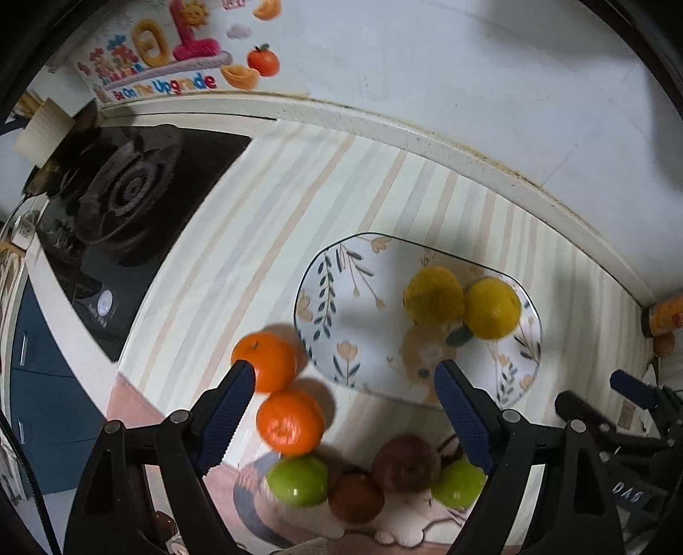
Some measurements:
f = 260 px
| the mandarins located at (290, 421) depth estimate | 7.8 in |
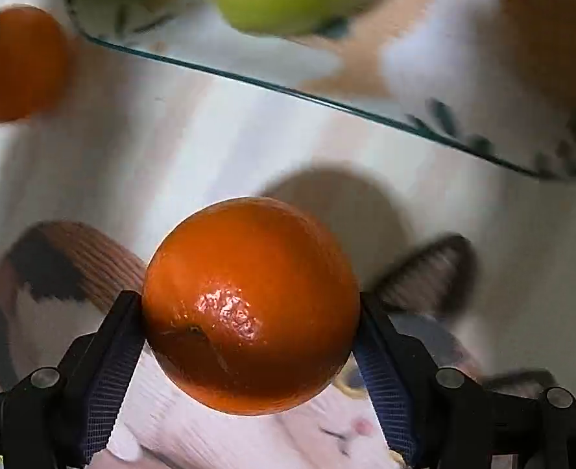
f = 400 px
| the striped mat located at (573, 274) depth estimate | 4.6 in |
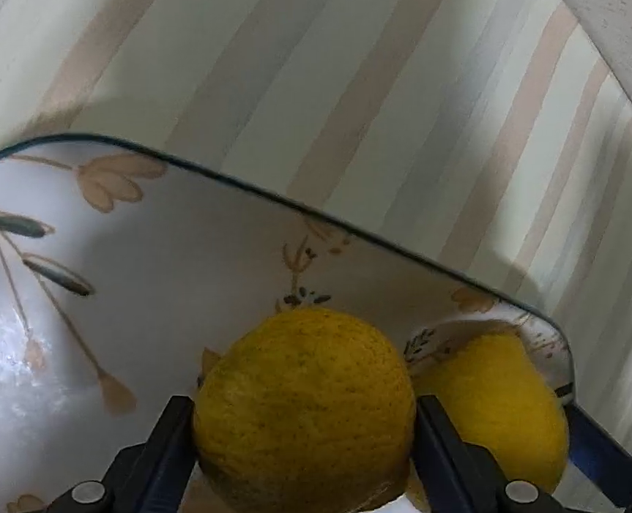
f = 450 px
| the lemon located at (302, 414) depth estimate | 3.6 in |
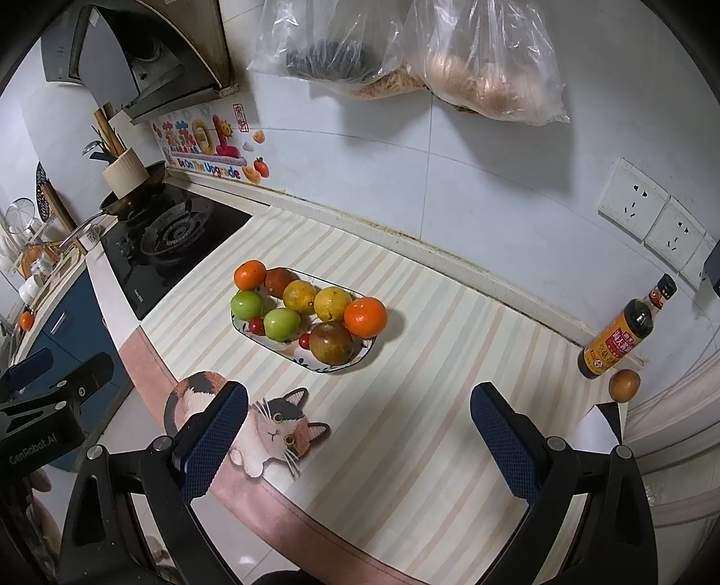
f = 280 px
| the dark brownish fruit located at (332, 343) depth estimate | 15.2 in |
